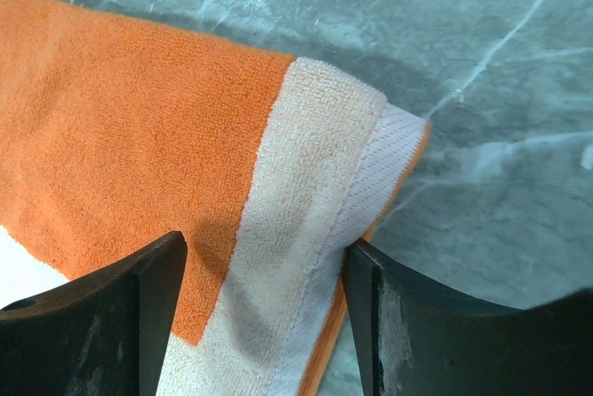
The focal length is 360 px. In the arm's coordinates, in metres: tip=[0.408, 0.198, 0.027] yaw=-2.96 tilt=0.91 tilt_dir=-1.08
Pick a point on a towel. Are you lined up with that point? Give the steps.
Towel: at (119, 128)
Going straight down, the gripper lands at: (261, 241)
Gap right in the image ≈ -0.064 m
Gap up in the image ≈ 0.048 m
Image right, in the arm's axes = (cos(yaw), sin(yaw)) = (cos(-2.96), sin(-2.96)) = (-0.984, -0.181)
Image up, in the arm's axes = (-sin(yaw), cos(yaw)) = (0.181, -0.984)
Move = gap right × image right + gap up × image up = -0.064 × (-0.984, -0.181) + 0.048 × (0.181, -0.984) = (0.072, -0.036) m
New position = tip + move = (0.408, 0.198) + (0.072, -0.036) = (0.480, 0.162) m
Distance to move = √(0.072² + (-0.036)²) = 0.080 m
Lined up (within 0.02 m)? 0.080 ≥ 0.02, so no
